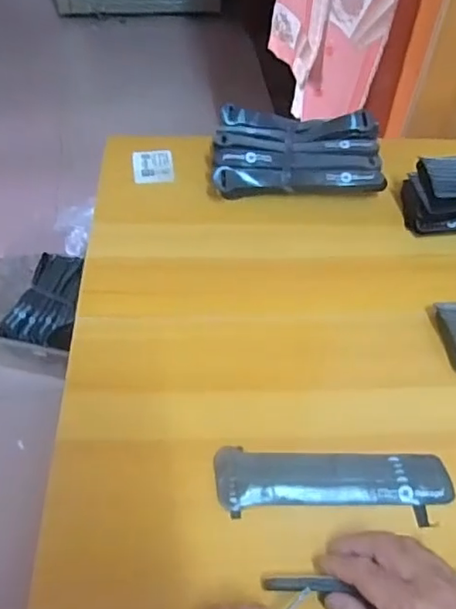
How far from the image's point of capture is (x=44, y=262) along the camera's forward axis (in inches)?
45.32

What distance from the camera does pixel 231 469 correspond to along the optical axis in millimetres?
489

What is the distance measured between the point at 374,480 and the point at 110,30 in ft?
5.973

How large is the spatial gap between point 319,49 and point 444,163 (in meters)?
0.338

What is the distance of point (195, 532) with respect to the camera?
47.1 cm

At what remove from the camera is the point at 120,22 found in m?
1.850

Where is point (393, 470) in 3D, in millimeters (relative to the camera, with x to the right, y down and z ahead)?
(144, 145, 497)

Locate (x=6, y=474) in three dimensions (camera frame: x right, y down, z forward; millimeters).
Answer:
(-387, 297, 1032)

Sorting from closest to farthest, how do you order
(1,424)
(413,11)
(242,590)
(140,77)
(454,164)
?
(242,590)
(454,164)
(413,11)
(1,424)
(140,77)

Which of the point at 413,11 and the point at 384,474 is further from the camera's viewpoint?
the point at 413,11

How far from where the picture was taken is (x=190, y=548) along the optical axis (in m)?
0.464

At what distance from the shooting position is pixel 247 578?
0.450 meters

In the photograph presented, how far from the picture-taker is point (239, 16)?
1789 mm

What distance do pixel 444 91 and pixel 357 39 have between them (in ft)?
0.467

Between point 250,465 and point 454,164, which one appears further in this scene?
point 454,164

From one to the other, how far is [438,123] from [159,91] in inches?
54.99

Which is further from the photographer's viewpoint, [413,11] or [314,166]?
[413,11]

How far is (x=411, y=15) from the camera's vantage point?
2.460 feet

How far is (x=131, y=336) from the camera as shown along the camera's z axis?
58.4 cm

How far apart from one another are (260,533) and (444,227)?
0.397m

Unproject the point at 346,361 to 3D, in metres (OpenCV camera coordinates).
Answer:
(0.131, 0.062, 0.624)

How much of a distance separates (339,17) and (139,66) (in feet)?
4.278

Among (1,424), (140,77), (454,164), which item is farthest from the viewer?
(140,77)
